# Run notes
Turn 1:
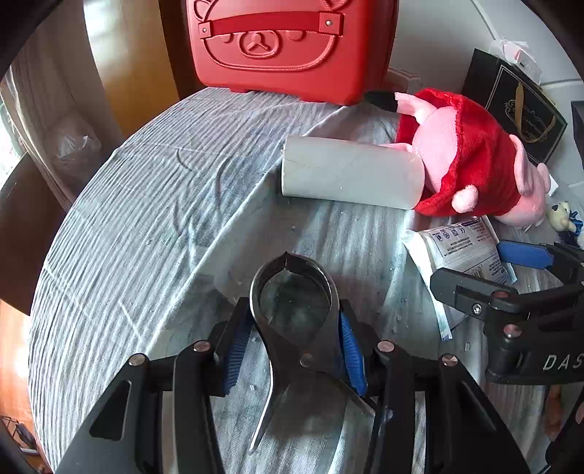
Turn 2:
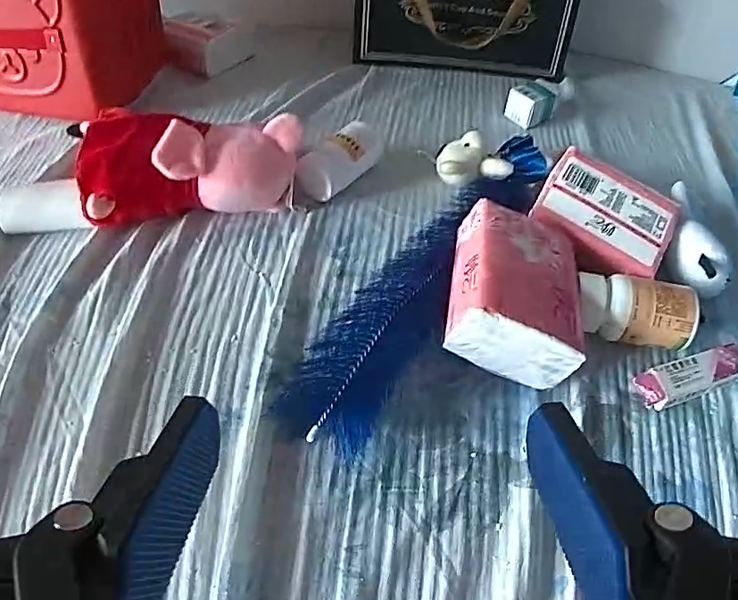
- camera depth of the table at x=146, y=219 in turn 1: 0.161 metres
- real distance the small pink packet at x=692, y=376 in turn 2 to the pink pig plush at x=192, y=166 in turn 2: 0.420 metres
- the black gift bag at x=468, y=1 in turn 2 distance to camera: 0.578 metres
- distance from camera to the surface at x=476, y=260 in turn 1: 0.115 metres
